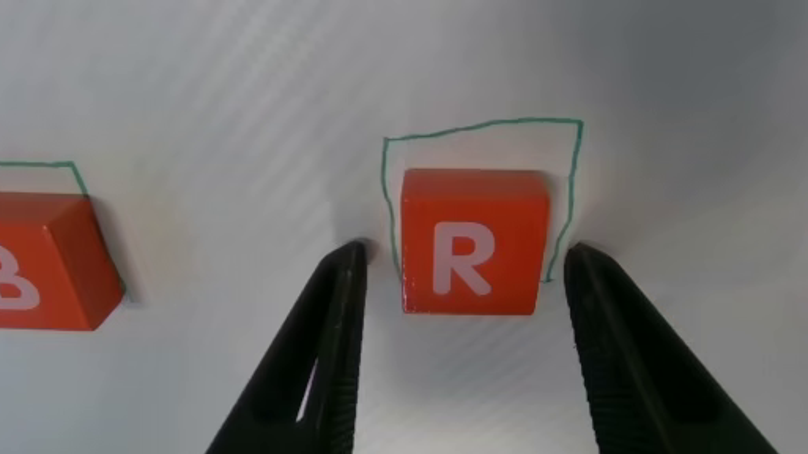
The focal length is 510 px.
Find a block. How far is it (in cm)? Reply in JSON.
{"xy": [14, 245], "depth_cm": 10.7}
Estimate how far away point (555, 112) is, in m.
0.104
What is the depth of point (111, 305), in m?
0.126
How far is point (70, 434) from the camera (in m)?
0.162
